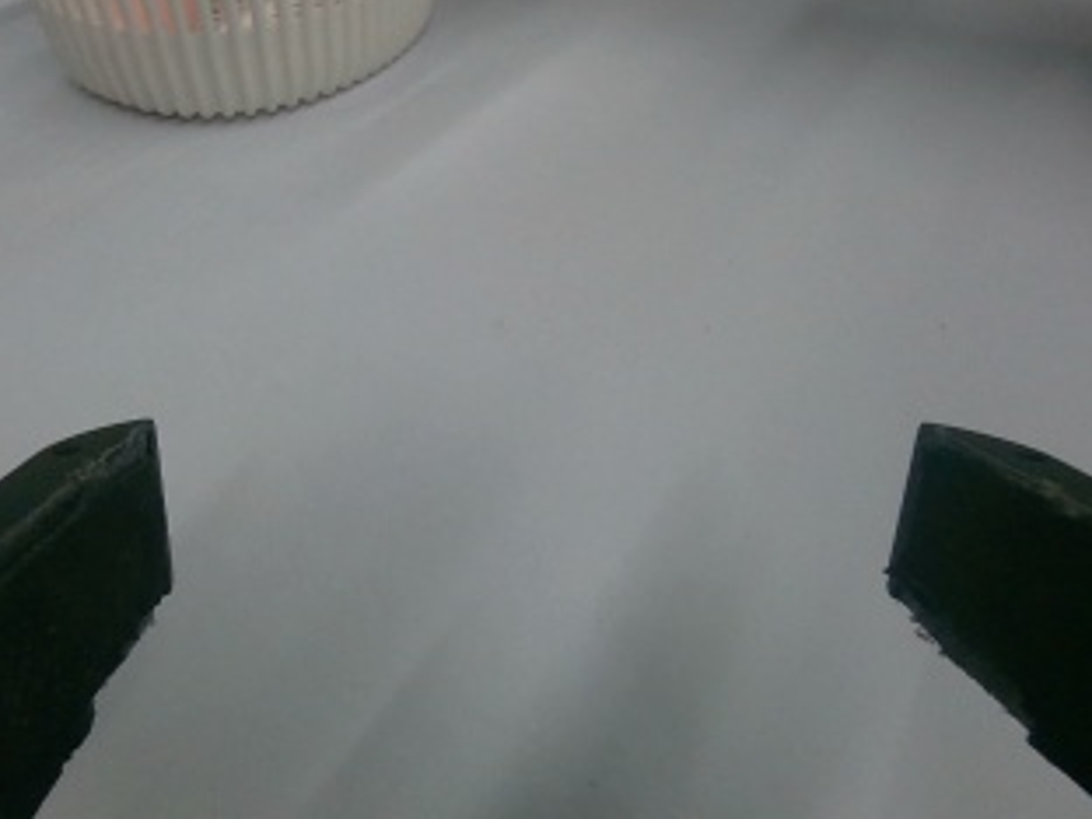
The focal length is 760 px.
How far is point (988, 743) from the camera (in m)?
0.133
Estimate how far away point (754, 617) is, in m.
0.147
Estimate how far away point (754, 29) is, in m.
0.314
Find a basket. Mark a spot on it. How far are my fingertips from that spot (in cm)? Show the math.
Where the fingertips would meet: pixel (531, 442), depth ≈ 11.2 cm
Basket: pixel (229, 47), depth ≈ 23.4 cm
Forward = object depth - fingertip depth = 23.4 - 11.2 = 12.2 cm
Right of the fingertips ≈ -8.2 cm
Down from the fingertips ≈ -11.5 cm
Total distance = √(forward² + right² + down²) = √(12.2² + (-8.2)² + (-11.5)²) = 18.7 cm
